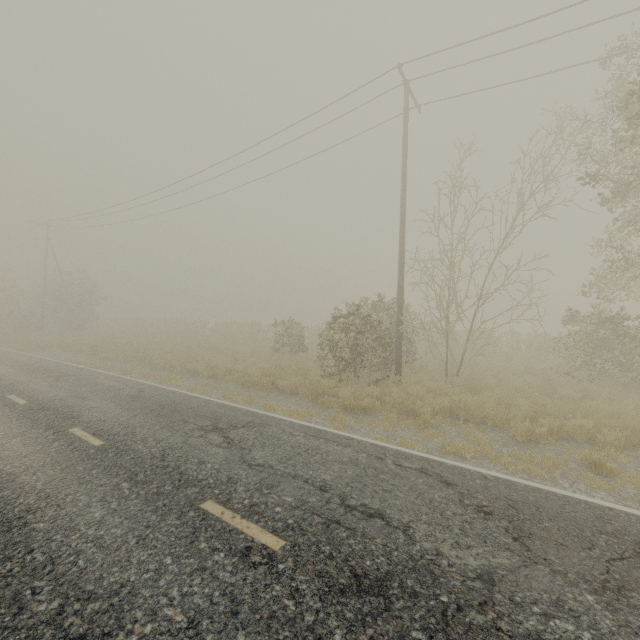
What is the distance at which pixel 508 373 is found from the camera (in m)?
12.7

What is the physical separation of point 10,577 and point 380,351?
10828mm

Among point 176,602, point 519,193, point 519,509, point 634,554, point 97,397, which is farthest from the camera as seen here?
point 519,193

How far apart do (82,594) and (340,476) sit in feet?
11.7

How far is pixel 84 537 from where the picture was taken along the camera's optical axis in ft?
13.3

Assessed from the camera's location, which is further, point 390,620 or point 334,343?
point 334,343

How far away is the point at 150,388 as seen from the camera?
453 inches

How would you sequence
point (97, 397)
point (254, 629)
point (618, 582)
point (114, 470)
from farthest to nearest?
point (97, 397)
point (114, 470)
point (618, 582)
point (254, 629)

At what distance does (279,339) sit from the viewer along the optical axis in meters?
19.3

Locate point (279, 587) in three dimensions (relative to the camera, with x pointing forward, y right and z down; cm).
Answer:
(331, -42, 277)

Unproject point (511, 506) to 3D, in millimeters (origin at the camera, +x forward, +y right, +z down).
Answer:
(4742, 2838, 2764)

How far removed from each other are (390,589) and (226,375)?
40.1ft

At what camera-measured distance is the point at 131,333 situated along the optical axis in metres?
31.1

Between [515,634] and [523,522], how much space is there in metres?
1.85

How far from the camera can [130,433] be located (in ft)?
23.9

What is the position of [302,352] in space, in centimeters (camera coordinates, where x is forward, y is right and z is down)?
(1986, -109, 202)

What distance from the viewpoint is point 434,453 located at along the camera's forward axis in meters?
6.83

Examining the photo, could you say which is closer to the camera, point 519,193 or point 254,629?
point 254,629

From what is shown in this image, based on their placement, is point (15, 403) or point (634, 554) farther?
point (15, 403)

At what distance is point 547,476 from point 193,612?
619 cm

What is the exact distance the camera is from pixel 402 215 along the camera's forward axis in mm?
12969

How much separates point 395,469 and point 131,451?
5155 mm
